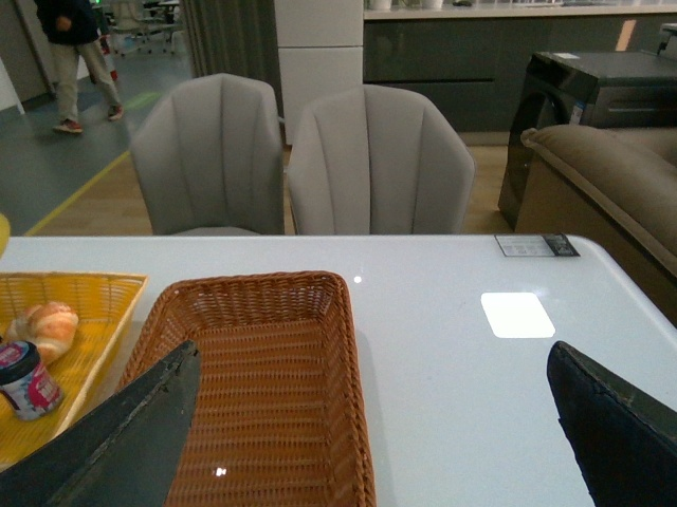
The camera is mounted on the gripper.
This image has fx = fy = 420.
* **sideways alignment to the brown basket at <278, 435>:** left: 7.1 cm
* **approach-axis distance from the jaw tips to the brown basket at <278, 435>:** 21.0 cm
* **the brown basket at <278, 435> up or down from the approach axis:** down
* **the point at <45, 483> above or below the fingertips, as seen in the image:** below
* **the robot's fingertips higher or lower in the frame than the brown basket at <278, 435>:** higher
